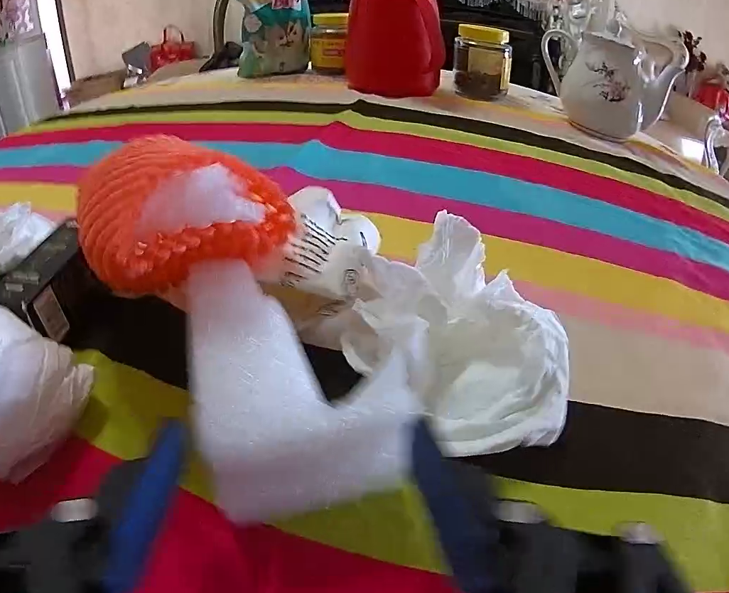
Say which is nearer to the lens: the point at <296, 213> or the point at <87, 150>.
[1] the point at <87, 150>
[2] the point at <296, 213>
2
Compare the point at <148, 417> with the point at <84, 156>: which one is closer to the camera?
[1] the point at <148, 417>
[2] the point at <84, 156>
1
Order the point at <524, 258> and the point at <274, 249> by distance to the camera: which is closest?
[1] the point at <274, 249>
[2] the point at <524, 258>
1
Compute the depth of the point at <526, 192> in camera coordinates.
[1] 29.4 inches
[2] 6.2 inches
[3] 64.2 inches
[4] 13.5 inches
4
How much is the distance from the point at <526, 192> to the point at <84, 156>?
[1] 9.7 inches
[2] 32.8 inches
[3] 17.8 inches
3
